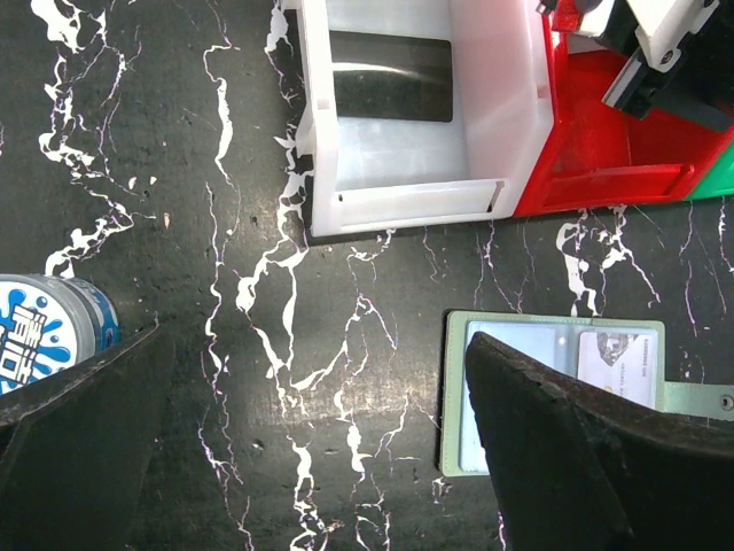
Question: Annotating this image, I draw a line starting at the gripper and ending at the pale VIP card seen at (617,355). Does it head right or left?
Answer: right

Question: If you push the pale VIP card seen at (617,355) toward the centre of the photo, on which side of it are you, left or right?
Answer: right

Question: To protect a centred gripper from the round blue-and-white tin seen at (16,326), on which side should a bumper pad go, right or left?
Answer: left

